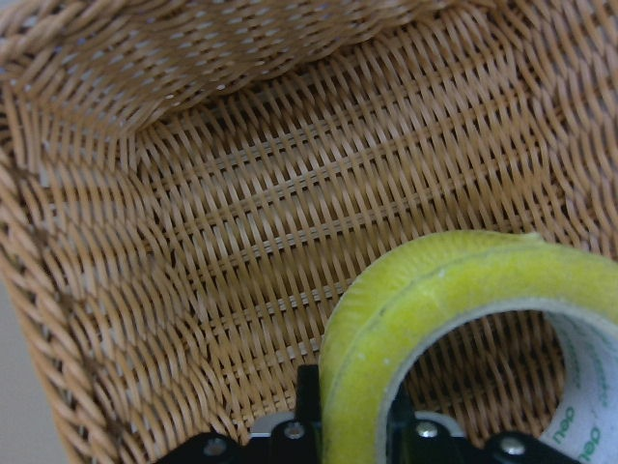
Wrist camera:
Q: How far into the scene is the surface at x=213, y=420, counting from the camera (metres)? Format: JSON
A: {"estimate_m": 0.195}
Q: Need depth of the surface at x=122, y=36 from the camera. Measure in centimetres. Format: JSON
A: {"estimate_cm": 15.5}
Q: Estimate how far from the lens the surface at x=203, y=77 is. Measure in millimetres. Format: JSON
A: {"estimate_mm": 189}
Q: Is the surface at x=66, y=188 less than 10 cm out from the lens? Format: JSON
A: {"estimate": false}
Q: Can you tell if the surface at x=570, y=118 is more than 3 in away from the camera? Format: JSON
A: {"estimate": true}
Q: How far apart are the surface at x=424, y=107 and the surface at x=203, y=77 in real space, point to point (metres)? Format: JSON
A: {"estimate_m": 0.099}
